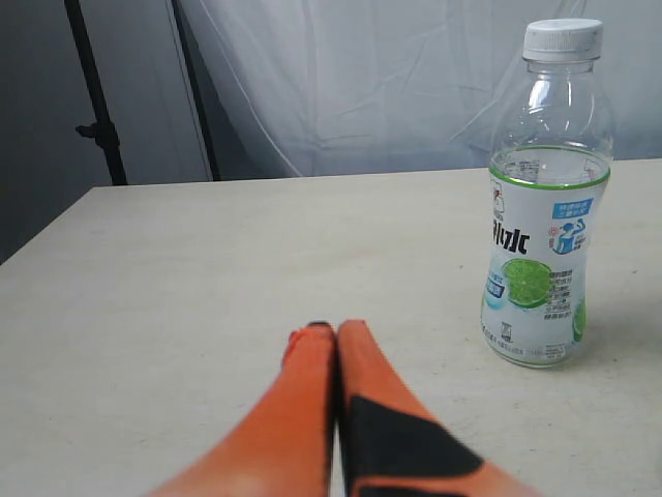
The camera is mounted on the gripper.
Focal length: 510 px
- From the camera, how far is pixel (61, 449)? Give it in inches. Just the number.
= 13.7
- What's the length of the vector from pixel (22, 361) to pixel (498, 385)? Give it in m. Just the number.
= 0.379
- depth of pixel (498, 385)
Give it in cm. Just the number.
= 36.6
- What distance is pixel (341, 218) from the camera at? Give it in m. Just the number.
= 0.617
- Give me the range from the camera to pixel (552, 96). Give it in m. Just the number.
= 0.297
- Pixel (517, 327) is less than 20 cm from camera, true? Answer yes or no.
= No.
